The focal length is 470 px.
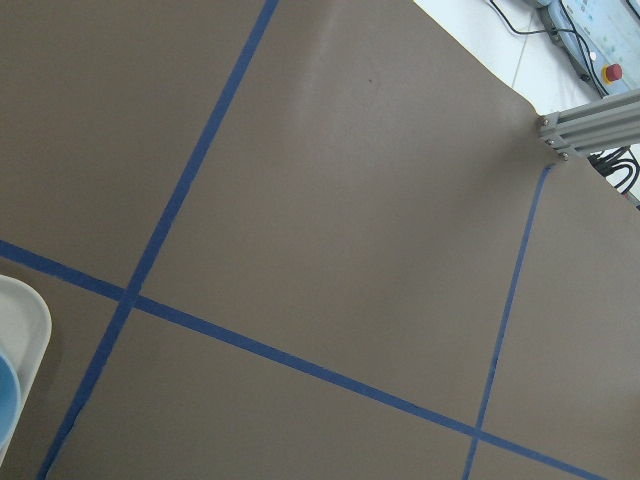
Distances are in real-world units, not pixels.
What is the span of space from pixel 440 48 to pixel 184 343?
16.26 inches

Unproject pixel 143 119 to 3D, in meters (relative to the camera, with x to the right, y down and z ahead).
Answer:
(-0.136, -0.095, 0.358)

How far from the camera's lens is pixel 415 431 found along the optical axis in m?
0.476

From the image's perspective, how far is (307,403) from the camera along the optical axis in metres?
0.416

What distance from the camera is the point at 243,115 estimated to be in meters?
0.399

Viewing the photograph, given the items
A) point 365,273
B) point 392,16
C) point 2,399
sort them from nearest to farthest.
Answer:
1. point 2,399
2. point 365,273
3. point 392,16

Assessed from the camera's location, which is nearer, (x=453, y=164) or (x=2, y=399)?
(x=2, y=399)

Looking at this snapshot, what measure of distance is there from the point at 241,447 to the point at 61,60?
0.327 m

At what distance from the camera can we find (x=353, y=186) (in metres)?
0.453

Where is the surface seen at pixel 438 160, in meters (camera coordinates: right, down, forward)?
(0.129, -0.090, 0.511)

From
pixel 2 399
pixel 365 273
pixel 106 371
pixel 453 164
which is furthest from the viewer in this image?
pixel 453 164

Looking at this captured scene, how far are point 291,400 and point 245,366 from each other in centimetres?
5.5

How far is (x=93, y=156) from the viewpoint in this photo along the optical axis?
0.339 meters

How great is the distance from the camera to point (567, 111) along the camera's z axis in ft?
1.883

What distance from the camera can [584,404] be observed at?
2.045 feet

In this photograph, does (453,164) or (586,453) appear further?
(586,453)

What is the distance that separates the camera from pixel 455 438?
0.503 meters

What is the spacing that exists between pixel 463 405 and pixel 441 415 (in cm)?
3.3

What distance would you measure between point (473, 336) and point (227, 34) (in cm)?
40.0

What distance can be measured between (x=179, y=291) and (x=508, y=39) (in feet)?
2.187

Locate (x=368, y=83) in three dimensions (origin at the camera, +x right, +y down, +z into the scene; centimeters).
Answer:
(4.8, -16.0, 46.8)

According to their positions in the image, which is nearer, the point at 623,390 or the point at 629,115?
the point at 629,115

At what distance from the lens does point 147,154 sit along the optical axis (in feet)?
1.176
